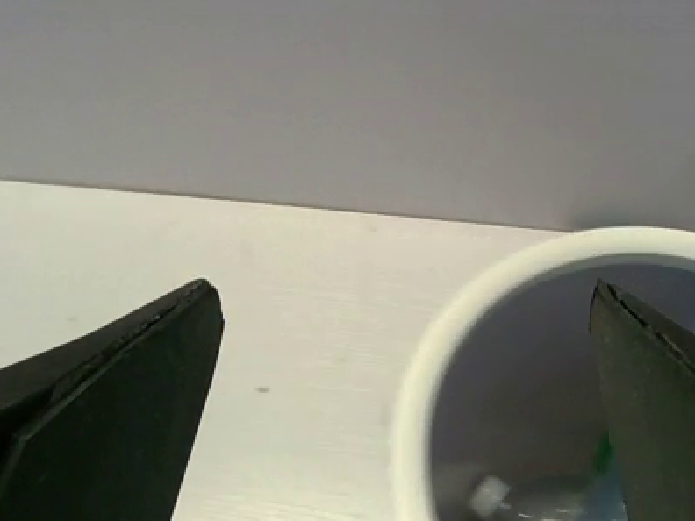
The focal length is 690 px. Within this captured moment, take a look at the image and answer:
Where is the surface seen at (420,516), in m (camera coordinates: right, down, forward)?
(0.030, 0.104, 0.282)

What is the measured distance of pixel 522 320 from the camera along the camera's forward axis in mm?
371

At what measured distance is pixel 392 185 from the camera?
27.97 inches

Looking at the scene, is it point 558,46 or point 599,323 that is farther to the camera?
point 558,46

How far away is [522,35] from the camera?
541mm

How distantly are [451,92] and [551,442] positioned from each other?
309mm

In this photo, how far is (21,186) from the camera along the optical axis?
0.824 m

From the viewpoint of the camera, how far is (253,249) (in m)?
0.733

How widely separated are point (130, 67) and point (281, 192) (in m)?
0.194

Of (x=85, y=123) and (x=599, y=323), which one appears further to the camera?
(x=85, y=123)

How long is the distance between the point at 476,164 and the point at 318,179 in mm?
168

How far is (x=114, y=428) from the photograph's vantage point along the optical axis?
0.350 ft

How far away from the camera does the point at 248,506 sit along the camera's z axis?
1.877 feet

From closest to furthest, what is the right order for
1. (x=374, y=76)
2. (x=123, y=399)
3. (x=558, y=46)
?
(x=123, y=399)
(x=558, y=46)
(x=374, y=76)

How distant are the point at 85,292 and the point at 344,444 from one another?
1.027ft

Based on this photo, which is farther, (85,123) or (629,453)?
(85,123)

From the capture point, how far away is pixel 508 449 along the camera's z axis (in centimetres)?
46.4

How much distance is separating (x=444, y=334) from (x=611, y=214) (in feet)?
1.373

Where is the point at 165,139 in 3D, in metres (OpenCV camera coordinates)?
(-0.184, -0.125, 0.725)

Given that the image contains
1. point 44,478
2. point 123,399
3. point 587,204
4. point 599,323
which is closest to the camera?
point 44,478

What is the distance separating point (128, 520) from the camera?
4.44 inches

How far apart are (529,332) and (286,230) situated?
407 millimetres

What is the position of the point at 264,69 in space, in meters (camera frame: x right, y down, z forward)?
(-0.075, -0.174, 0.627)
